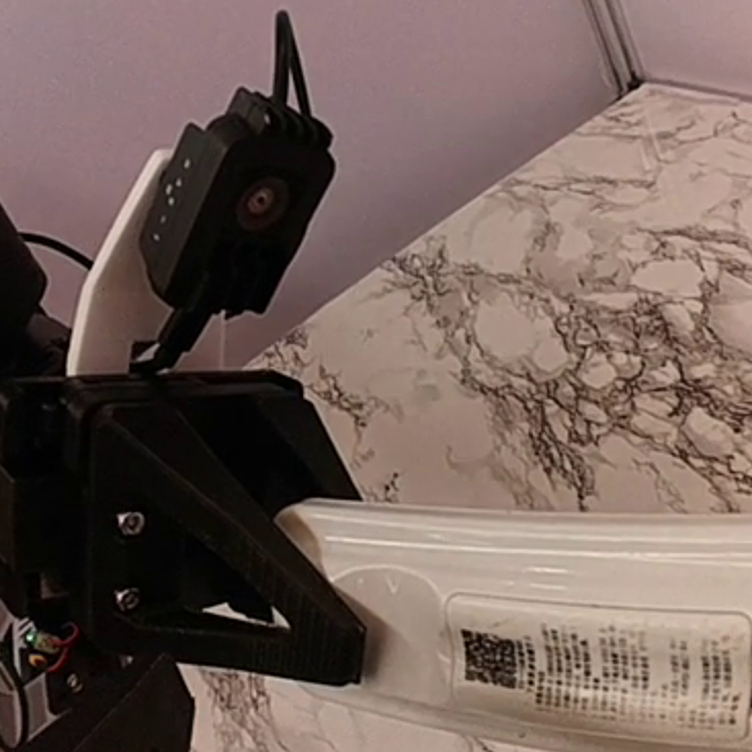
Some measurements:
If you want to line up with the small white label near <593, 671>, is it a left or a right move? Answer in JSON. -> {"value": "right"}
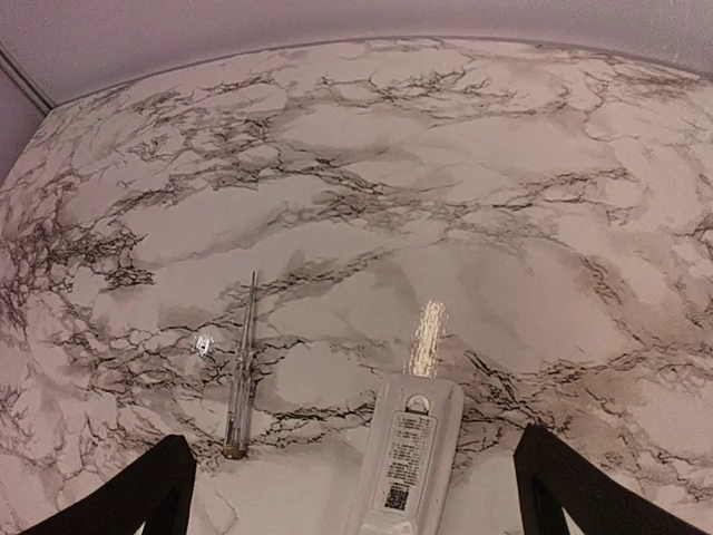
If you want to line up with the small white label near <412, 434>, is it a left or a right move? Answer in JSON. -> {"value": "right"}
